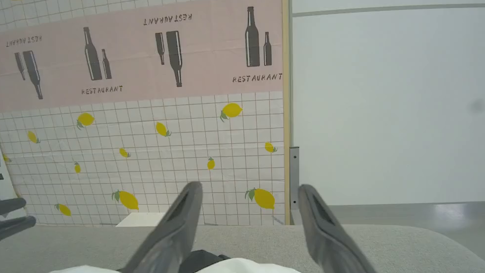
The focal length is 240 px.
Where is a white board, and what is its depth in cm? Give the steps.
Pixel: (424, 106)
Opposite edges: (422, 10), (427, 202)
Apparent size = √((427 − 422)² + (202 − 10)²) = 192 px
True size ≈ 84.0 cm
Depth = focal length × true size ÷ apparent size = 240 × 84.0 ÷ 192 = 105.0 cm
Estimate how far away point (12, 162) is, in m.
1.126
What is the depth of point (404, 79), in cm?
100.5
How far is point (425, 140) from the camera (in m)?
1.067
